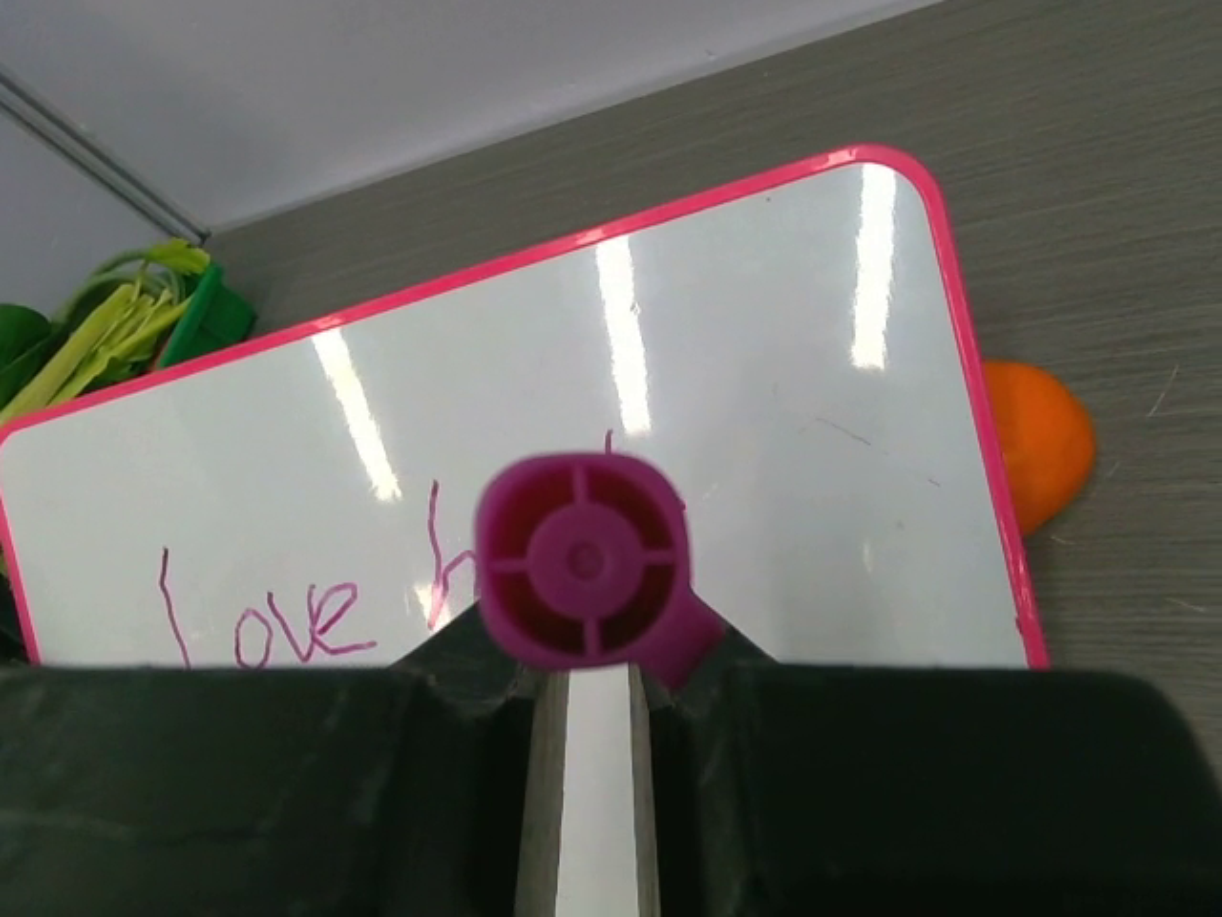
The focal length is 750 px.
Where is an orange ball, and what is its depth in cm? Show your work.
Position in the image: (1045, 430)
Edges: (1030, 365), (1062, 507)
Apparent size = sqrt((1062 - 1030)^2 + (507 - 365)^2) = 146 px
True size ≈ 5.8 cm
Distance from the camera = focal length * true size / apparent size = 750 * 5.8 / 146 = 29.8 cm
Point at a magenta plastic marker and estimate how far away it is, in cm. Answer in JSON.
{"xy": [583, 562], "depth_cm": 6.3}
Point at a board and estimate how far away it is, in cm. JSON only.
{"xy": [260, 505], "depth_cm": 30.6}
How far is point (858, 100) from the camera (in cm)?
48.5
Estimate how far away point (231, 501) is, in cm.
31.0
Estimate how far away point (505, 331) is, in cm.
27.2
